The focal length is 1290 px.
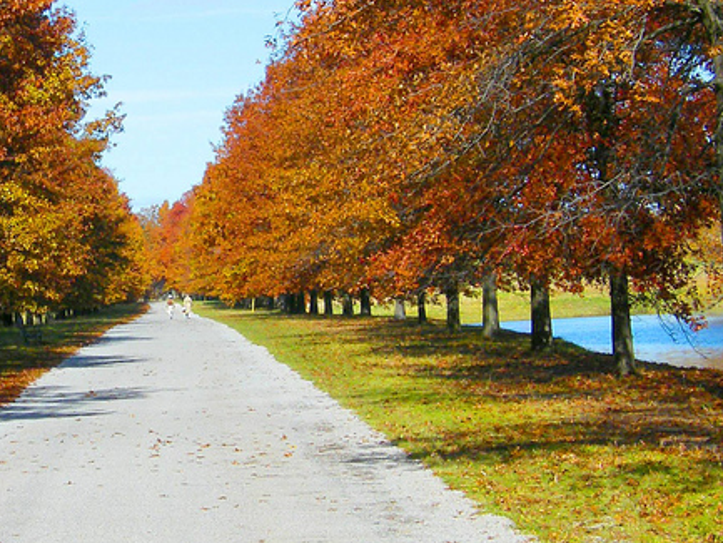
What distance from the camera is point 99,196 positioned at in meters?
53.6

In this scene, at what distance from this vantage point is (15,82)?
83.1 ft

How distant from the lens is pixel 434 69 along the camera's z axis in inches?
715

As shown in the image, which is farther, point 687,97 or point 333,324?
point 333,324

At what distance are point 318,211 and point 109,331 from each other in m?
27.2

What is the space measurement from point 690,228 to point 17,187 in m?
13.3

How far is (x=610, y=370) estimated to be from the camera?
73.2 feet

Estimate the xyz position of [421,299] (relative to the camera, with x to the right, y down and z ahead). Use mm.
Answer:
(1892, 881, 42974)

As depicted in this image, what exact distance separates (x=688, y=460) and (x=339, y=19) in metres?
5.30

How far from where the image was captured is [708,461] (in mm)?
11912

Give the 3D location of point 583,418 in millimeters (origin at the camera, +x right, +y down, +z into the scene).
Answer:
(2518, 1666, 15674)

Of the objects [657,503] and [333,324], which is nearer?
[657,503]

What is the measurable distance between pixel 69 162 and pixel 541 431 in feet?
102

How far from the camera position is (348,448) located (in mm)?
13774

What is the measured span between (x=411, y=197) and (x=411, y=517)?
42.3 feet

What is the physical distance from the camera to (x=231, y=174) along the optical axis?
174 feet

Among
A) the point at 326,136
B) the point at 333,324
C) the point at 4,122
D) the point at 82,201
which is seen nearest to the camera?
the point at 4,122

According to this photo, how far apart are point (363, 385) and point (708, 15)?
9228mm

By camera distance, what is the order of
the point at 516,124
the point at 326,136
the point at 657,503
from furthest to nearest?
the point at 326,136
the point at 516,124
the point at 657,503

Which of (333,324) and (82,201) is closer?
(82,201)

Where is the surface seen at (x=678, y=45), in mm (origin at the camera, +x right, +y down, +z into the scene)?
(3844, -2778, 16320)

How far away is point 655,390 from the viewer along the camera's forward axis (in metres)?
18.8

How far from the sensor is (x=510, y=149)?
17.5 metres
